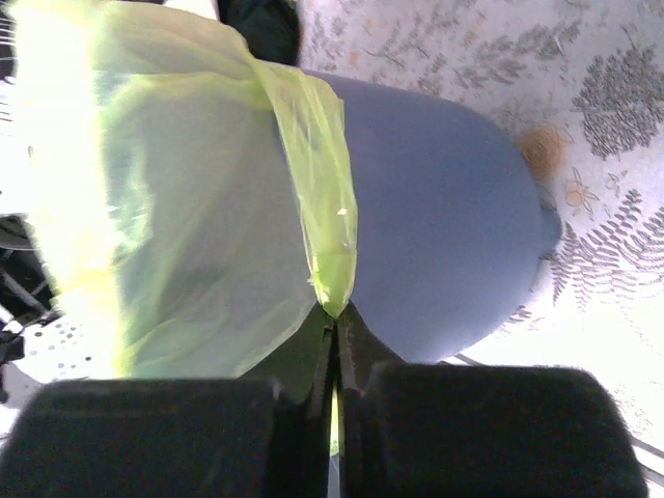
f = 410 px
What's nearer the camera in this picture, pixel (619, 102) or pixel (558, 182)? Pixel (619, 102).
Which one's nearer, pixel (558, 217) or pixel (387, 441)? Pixel (387, 441).
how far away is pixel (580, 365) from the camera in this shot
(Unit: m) 0.279 meters.
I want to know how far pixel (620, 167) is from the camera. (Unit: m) 0.245 meters.
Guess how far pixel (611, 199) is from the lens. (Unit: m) 0.251 meters.
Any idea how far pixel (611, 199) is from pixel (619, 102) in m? 0.059 meters.
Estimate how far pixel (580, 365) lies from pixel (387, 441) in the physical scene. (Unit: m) 0.306 meters.
